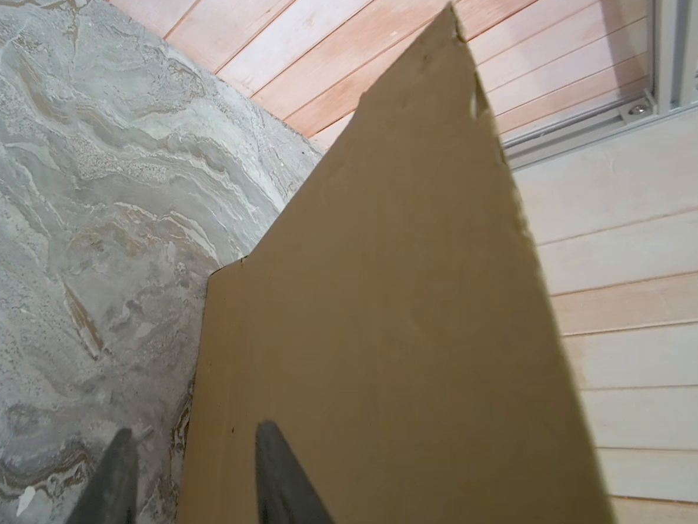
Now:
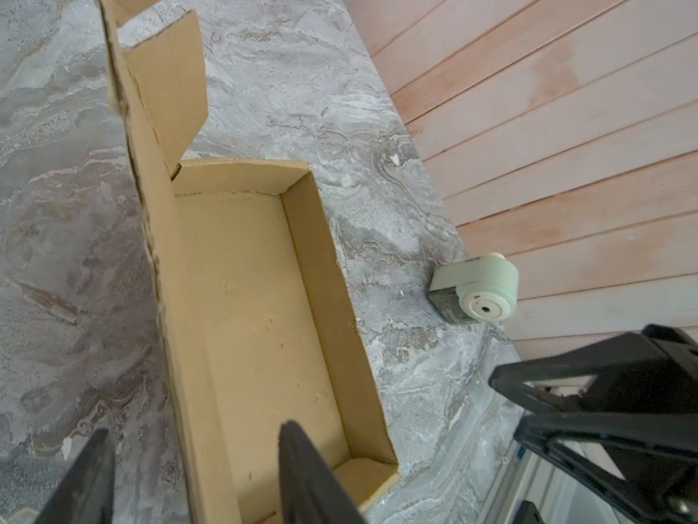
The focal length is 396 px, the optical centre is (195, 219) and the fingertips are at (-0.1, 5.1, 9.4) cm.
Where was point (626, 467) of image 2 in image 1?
out of view
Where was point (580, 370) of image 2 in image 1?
out of view
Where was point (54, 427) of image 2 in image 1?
[25, 465]
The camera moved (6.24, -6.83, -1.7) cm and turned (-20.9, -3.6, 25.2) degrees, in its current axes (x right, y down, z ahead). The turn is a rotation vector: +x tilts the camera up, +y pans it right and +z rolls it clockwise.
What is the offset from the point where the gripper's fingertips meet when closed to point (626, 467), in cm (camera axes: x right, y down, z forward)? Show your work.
In image 1: out of view, so can't triangulate
Depth by eye: about 20.4 cm
Right of the camera: about 22.3 cm
Down from the camera: about 11.9 cm
From the fingertips = (right, down, depth) - fingertips = (22.3, 11.9, 20.4) - (-0.1, 5.1, 9.4) = (22.4, 6.8, 11.0) cm
Would closing now pinch that exact spot? no
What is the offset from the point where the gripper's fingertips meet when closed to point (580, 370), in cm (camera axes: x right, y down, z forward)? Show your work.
In image 1: out of view, so can't triangulate
Depth by eye: about 21.6 cm
Right of the camera: about 21.1 cm
Down from the camera: about 7.7 cm
From the fingertips = (right, down, depth) - fingertips = (21.1, 7.7, 21.6) - (-0.1, 5.1, 9.4) = (21.2, 2.6, 12.2) cm
Would closing now pinch that exact spot? no
